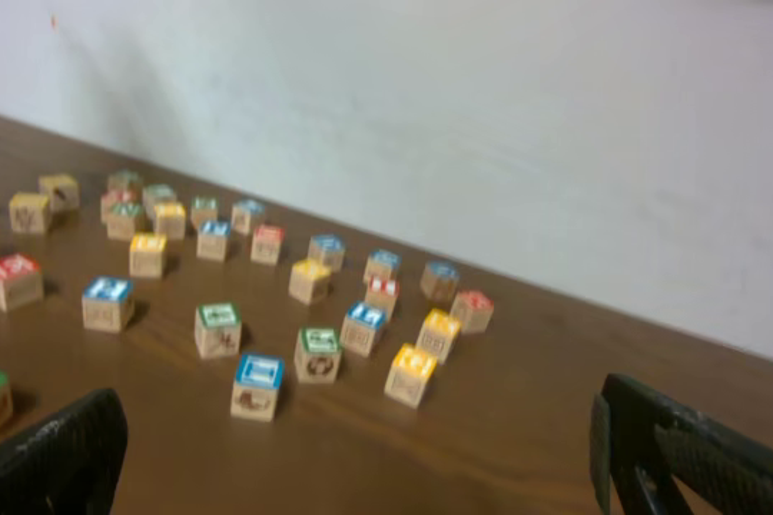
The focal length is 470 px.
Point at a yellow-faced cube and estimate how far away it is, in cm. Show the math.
Position in the image: (415, 364)
Edges: (398, 399), (420, 351)
Size in pixels = √((420 - 398)² + (399 - 351)²) = 53 px
Real size ≈ 4.2 cm
Distance from the camera = focal length · real size / size in pixels = 470 · 4.2 / 53 = 37.2 cm
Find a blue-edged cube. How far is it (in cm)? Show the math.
Position in the image: (259, 374)
Edges: (250, 418), (263, 354)
Size in pixels = √((263 - 250)² + (418 - 354)²) = 65 px
Real size ≈ 4.4 cm
Distance from the camera = focal length · real size / size in pixels = 470 · 4.4 / 65 = 31.8 cm
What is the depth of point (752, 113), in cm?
48.2
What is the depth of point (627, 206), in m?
0.553
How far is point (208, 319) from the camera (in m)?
0.365
